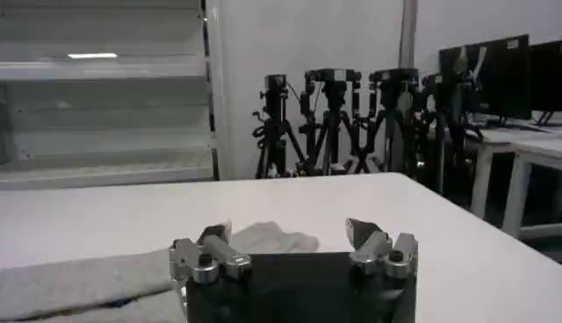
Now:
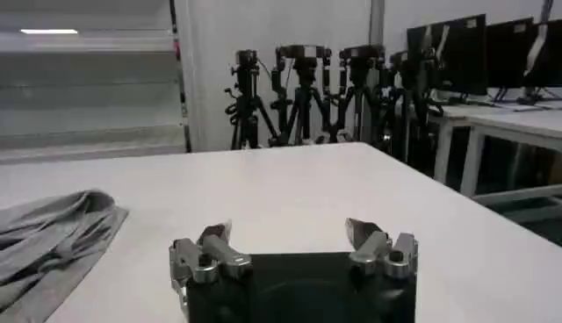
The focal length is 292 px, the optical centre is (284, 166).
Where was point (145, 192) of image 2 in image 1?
[171, 225]
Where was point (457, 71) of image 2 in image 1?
[496, 94]
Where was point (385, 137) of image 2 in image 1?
[418, 163]
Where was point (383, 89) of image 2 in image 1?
[415, 113]
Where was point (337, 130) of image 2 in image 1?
[366, 154]
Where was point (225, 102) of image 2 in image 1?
[252, 125]
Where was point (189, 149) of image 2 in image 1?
[216, 173]
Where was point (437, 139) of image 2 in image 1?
[475, 166]
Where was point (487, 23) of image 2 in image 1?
[531, 43]
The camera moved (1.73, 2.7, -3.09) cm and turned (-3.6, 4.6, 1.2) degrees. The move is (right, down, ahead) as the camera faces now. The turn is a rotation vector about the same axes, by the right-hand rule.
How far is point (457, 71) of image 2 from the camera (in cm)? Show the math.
Match in image 1: (496, 94)
Lens distortion: small
Corrected for the turn = (496, 94) rotated by (3.6, -4.6, -1.2) degrees = (464, 74)
Parallax in x = 464 - 457 = 7 px, too small to triangulate
Depth ≈ 145.0 cm
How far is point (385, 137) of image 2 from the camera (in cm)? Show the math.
Match in image 1: (418, 163)
Lens distortion: small
Corrected for the turn = (418, 163) rotated by (3.6, -4.6, -1.2) degrees = (391, 143)
Parallax in x = 391 - 385 = 6 px, too small to triangulate
Depth ≈ 125.9 cm
